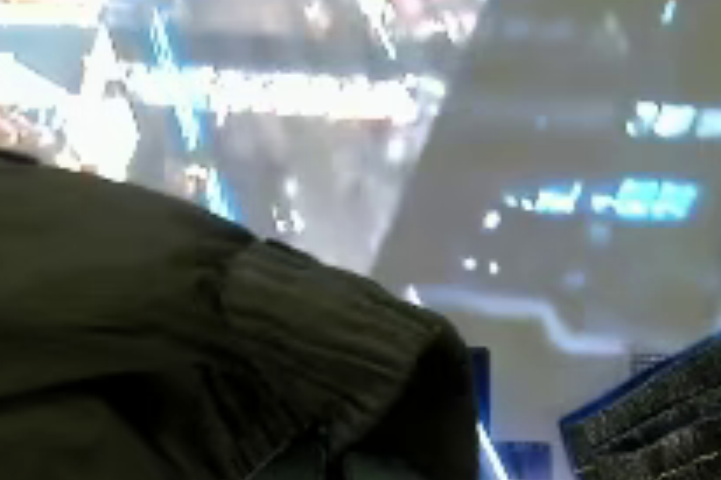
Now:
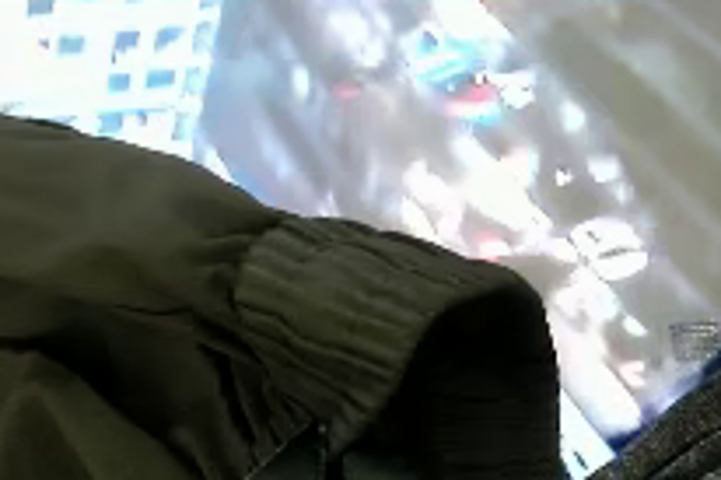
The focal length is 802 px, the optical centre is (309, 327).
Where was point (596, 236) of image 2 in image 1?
moved
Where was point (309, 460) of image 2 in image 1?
on the gripper
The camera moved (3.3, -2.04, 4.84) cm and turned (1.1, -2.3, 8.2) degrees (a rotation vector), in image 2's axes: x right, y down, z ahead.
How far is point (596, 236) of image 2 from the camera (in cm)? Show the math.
Same point in image 1: it moved, so can't triangulate
Estimated depth: about 26.4 cm
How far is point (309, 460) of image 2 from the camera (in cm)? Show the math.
Same point in image 1: it moves with the camera, so can't triangulate
Estimated depth: about 13.9 cm
